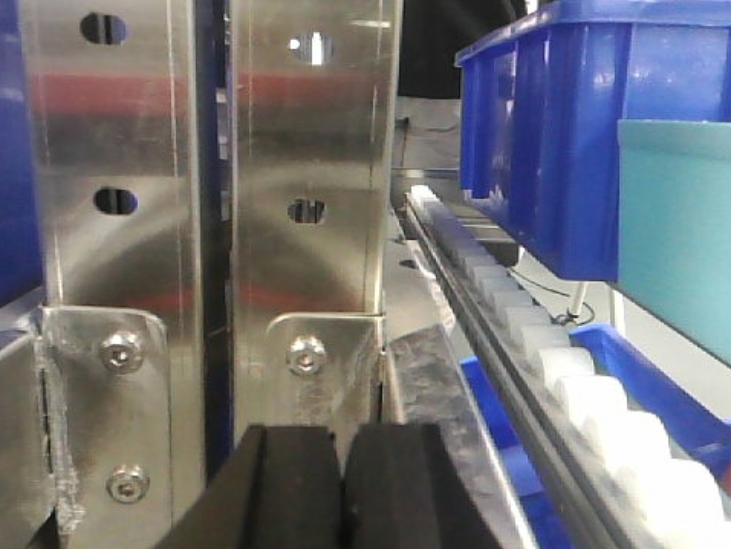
Tell me: the surface at (303,266) or the roller track near (591,401), which is nearer the camera?
Answer:
the surface at (303,266)
Tell me: the surface at (308,395) or the surface at (617,187), which is nearer the camera?
Answer:
the surface at (308,395)
Tell me: the surface at (557,92) or the surface at (334,135), which is nearer the camera?
Answer:
the surface at (334,135)
depth from camera for the surface at (253,340)
Answer:
25.4 cm
Find the real distance, not the image one, between the roller track near (591,401) and the surface at (350,383).
Answer:
12.4 cm
I'd like the distance from the camera to the surface at (350,383).
Answer:
25.6 cm
What's the spatial distance between the surface at (253,340) and the surface at (308,395)?
Answer:
2.7 cm
Judging from the image, how far is the surface at (334,135) from the surface at (617,187)?
Answer:
29.1 cm
